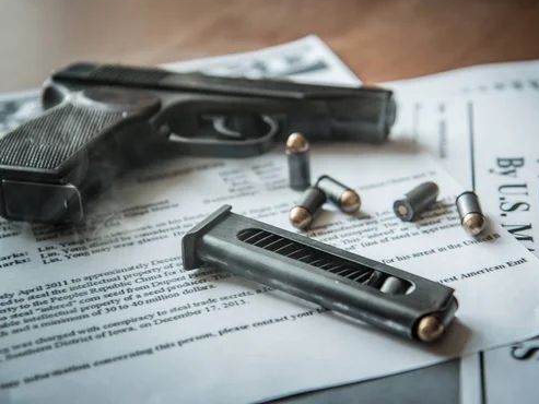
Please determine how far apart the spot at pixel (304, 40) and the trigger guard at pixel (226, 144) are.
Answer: Taking depth into account, the spot at pixel (304, 40) and the trigger guard at pixel (226, 144) are 0.122 m apart.
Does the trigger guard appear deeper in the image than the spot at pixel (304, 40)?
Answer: nope
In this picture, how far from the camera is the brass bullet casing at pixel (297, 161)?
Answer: Looking through the camera, the brass bullet casing at pixel (297, 161) is about 0.446 m away.
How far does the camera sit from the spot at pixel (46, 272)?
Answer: From the viewpoint of this photo, the spot at pixel (46, 272) is 0.400 m away.
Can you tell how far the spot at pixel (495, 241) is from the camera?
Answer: By my estimate, the spot at pixel (495, 241) is 0.407 m from the camera.
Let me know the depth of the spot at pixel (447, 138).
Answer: The spot at pixel (447, 138) is at a depth of 0.479 m.
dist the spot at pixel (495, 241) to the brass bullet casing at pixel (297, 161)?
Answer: The segment joining the spot at pixel (495, 241) and the brass bullet casing at pixel (297, 161) has a length of 0.090 m.
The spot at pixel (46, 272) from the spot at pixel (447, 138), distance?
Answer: The vector from the spot at pixel (46, 272) to the spot at pixel (447, 138) has a length of 0.182 m.
